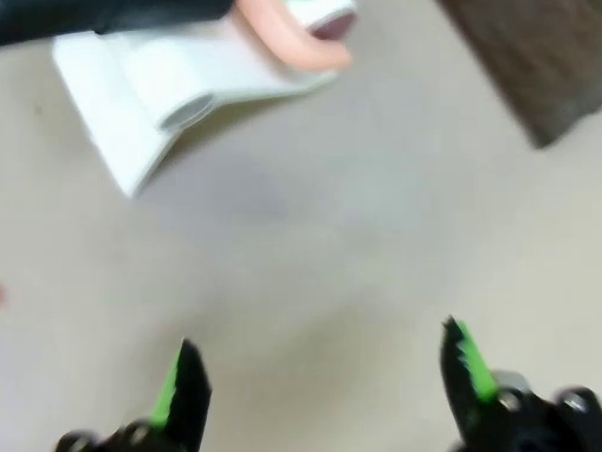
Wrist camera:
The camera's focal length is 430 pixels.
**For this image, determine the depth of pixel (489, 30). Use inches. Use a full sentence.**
The z-distance from the camera to pixel (489, 30) is 9.0 inches.

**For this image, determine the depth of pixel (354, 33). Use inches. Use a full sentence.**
The z-distance from the camera to pixel (354, 33) is 9.0 inches.

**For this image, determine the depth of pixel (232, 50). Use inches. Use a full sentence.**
The z-distance from the camera to pixel (232, 50) is 5.9 inches.

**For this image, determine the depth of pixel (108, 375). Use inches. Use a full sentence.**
The z-distance from the camera to pixel (108, 375) is 8.8 inches.

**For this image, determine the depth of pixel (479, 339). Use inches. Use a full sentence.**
The z-distance from the camera to pixel (479, 339) is 9.6 inches.

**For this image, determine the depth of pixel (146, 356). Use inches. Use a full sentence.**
The z-distance from the camera to pixel (146, 356) is 8.8 inches.

